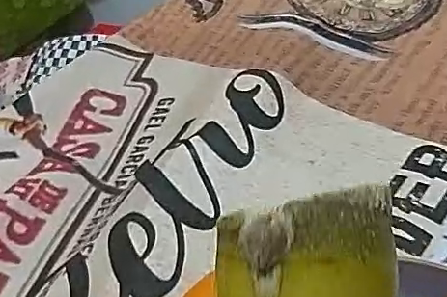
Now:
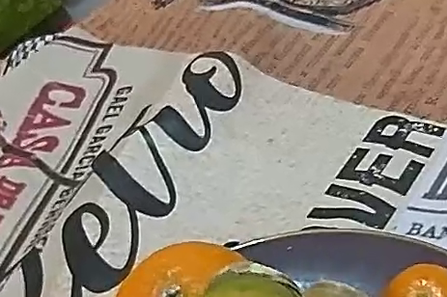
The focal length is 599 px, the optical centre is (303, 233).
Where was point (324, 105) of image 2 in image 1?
[364, 130]
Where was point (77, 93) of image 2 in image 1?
[118, 101]
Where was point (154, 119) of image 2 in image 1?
[198, 133]
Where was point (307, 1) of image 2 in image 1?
[347, 25]
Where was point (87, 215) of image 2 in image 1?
[133, 224]
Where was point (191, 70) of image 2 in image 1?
[234, 87]
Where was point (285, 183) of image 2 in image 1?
hidden
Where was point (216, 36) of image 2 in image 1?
[259, 54]
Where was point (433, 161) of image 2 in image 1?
out of view
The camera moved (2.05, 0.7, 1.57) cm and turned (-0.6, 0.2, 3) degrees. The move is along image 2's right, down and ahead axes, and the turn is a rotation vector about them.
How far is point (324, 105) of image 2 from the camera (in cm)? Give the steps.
In image 1: (364, 130)
Lens distortion: small
With the camera's turn undone = (364, 130) rotated by (0.6, -0.2, -3) degrees = (356, 121)
Parallax in x = 356 − 324 = 32 px
Pixels from centre = 356 − 303 = 53 px
Depth = (focal length × move right − pixels from centre × move ahead) ÷ parallax = (599 × 2.05 − 53 × 1.57) ÷ 32 = (1227.95 − 83.21) ÷ 32 = 1144.74 ÷ 32 = 35.8 cm
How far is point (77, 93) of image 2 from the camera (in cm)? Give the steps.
In image 1: (118, 101)
Lens distortion: too large to triangulate
Depth ≈ 41.0 cm
